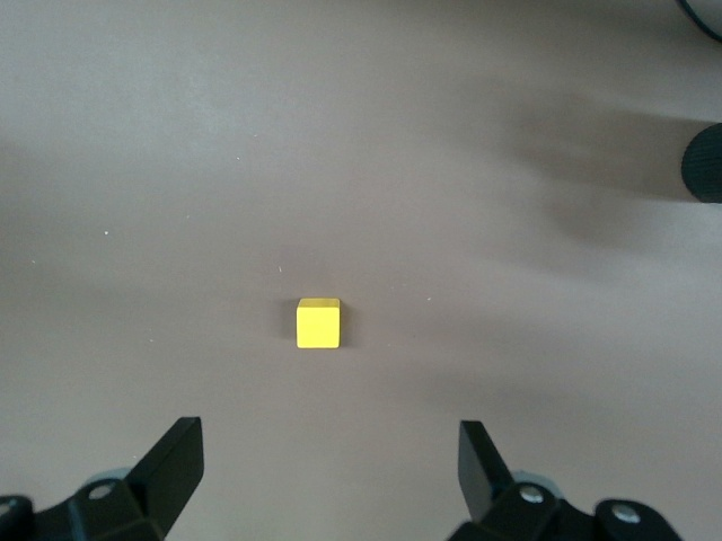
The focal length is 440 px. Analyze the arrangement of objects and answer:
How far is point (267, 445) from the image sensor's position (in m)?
0.594

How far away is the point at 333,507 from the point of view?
24.05 inches

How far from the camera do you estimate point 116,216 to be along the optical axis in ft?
1.766

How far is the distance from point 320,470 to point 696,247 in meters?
0.571

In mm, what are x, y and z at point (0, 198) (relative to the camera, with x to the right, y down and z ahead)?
(-449, -91, 534)

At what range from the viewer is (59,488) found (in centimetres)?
60.4

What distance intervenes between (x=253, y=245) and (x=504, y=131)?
1.103ft

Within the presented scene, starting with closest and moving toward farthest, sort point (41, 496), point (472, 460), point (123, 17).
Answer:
1. point (472, 460)
2. point (123, 17)
3. point (41, 496)

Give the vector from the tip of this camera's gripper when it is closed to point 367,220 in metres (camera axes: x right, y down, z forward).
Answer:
(0.015, -0.124, 0.376)

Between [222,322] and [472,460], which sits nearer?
[472,460]

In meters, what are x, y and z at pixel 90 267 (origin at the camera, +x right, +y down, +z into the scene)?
(-0.346, -0.006, 0.549)

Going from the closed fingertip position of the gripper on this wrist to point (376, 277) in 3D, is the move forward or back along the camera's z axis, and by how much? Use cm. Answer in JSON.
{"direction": "forward", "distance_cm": 38.9}

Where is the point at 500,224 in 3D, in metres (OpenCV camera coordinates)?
(0.169, -0.059, 0.541)

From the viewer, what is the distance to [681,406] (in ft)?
1.916

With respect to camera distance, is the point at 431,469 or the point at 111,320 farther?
the point at 431,469

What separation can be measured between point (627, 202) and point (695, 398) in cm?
28.7

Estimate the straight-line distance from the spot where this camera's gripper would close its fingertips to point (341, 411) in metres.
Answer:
0.440

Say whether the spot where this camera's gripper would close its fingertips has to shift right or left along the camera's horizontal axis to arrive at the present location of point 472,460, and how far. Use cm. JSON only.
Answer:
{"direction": "right", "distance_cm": 4.3}

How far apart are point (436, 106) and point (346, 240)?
0.192 m

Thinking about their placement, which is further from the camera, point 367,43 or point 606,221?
point 606,221

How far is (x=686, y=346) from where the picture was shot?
569 mm

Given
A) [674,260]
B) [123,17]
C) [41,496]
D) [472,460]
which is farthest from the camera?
[41,496]

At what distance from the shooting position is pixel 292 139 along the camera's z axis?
522mm

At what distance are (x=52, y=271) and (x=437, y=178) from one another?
0.499 metres

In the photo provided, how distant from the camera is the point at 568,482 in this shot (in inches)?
23.78

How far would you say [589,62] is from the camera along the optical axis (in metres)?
0.508

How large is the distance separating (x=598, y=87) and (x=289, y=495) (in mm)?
662
